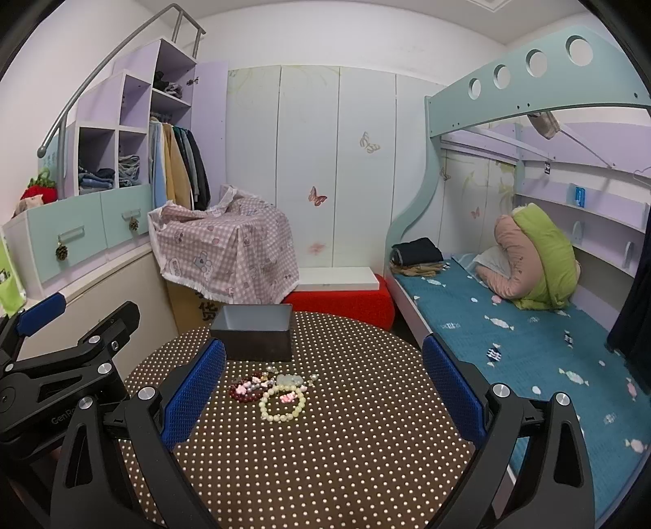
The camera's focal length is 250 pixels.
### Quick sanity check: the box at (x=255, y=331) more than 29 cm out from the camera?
yes

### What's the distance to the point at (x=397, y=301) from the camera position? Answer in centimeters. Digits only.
154.1

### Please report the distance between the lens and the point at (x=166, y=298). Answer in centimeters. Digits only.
108.3

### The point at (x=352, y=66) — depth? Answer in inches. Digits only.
51.7

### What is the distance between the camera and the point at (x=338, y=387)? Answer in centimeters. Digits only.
37.1

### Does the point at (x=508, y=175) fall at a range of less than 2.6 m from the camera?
yes

